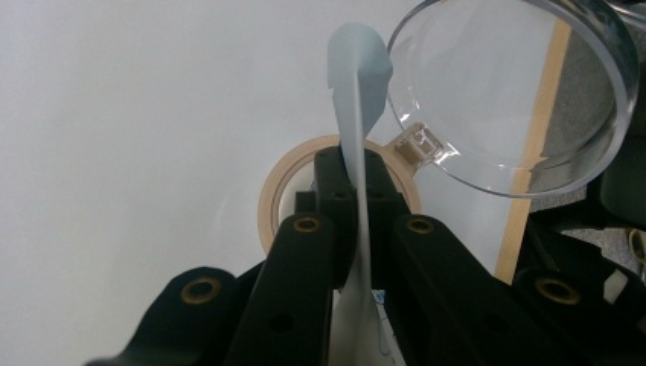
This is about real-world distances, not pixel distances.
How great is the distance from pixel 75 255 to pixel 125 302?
0.05 metres

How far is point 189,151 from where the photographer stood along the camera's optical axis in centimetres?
24.7

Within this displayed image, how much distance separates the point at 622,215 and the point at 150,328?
40.4cm

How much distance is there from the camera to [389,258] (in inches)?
3.15

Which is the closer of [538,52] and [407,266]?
[407,266]

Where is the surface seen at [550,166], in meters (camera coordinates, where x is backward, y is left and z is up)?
(-0.118, -0.082, 0.006)

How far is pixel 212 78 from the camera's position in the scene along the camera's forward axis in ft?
0.84

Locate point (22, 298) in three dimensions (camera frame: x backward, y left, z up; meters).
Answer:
(-0.223, 0.205, -0.078)

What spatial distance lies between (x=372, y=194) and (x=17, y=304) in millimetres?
268

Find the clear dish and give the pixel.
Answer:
[520,92]

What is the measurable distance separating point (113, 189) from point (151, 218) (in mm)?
35

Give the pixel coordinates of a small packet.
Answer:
(358, 128)

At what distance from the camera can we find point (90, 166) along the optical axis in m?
0.24

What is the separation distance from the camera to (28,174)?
0.23 meters

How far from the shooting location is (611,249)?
38.98 inches

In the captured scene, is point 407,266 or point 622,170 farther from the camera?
point 622,170

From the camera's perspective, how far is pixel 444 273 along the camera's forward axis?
0.06 meters

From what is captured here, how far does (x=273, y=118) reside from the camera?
0.26m

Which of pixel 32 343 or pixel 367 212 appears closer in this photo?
pixel 367 212
